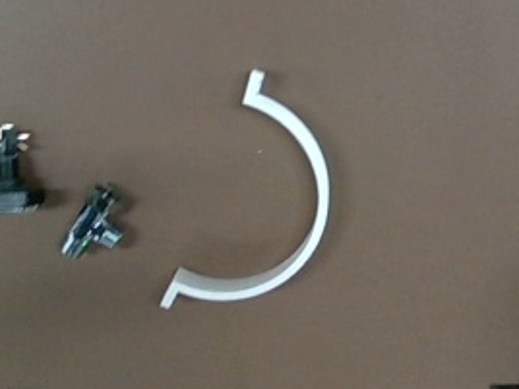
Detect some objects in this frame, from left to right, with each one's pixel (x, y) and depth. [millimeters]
small metal connector: [91, 225], 566 mm
white curved plastic part: [184, 281], 575 mm

